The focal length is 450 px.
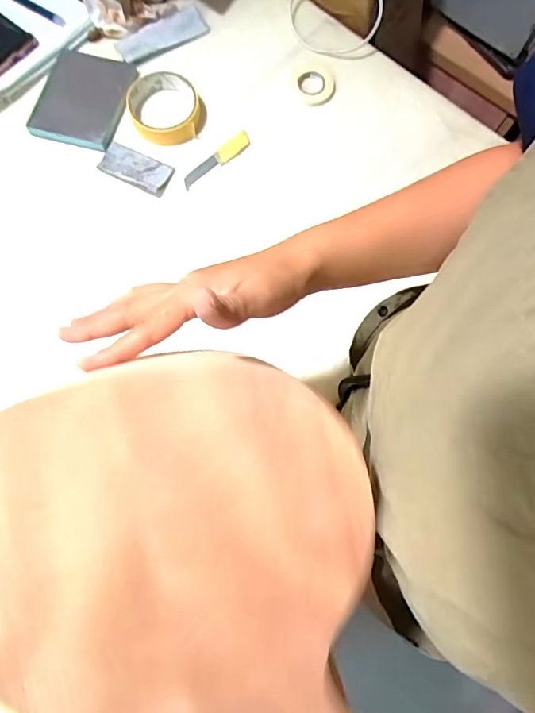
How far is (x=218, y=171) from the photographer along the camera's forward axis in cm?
54.5

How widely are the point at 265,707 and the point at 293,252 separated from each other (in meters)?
0.261

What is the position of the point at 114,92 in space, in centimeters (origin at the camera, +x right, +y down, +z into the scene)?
(-18.5, -32.0, 54.9)

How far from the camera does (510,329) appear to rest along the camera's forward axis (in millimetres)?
171

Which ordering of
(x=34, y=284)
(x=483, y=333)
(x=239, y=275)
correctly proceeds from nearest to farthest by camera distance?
(x=483, y=333), (x=239, y=275), (x=34, y=284)

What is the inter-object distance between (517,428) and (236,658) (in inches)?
7.58

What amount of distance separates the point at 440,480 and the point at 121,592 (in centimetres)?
16.6

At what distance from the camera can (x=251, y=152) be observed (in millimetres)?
548

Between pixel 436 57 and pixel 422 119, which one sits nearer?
pixel 422 119

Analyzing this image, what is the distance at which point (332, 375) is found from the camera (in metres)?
0.487

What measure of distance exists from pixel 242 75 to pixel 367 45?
16.3cm

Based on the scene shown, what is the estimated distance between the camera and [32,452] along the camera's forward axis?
218 mm

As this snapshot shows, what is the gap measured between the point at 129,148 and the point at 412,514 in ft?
1.710

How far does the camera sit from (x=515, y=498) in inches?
6.18

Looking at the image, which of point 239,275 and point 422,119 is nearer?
point 239,275

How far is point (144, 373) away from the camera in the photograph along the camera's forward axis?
0.223 metres

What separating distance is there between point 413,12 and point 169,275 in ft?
1.724

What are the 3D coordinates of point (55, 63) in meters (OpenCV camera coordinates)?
(-0.265, -0.368, 0.568)

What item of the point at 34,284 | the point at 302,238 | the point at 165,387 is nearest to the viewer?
the point at 165,387

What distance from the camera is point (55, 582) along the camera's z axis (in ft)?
0.733

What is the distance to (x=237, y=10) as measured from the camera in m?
0.567

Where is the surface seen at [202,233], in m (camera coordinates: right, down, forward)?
(-0.081, -0.154, 0.564)

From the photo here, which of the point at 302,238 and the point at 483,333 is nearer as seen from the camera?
the point at 483,333
